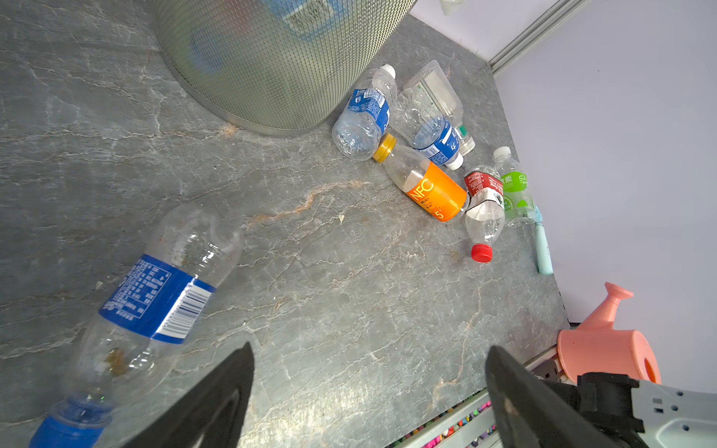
Hit the blue-labelled bottle at <125, 357> sideways toward the farthest side edge of the frame. Which way is that, left or right?
1: left
2: right
Answer: 2: right
To push the blue-labelled bottle at <125, 357> off the nearer of the photo's left and right edges, which side of it do I poke, left or right?
1: right
2: left
Answer: 1: right
Suppose a depth sensor read the white-capped bottle at <359, 128> as exactly as far away as the blue-labelled bottle at <125, 357>, and the reading for the blue-labelled bottle at <125, 357> was accurate. Was the reading for the white-capped bottle at <359, 128> too low or too high?
1: too low
2: too high
Answer: 1: too low
If they were exactly equal in size, which would fill more of the frame: the blue-labelled bottle at <125, 357> or the white-capped bottle at <359, 128>?
1: the blue-labelled bottle
2: the white-capped bottle
Answer: 1: the blue-labelled bottle
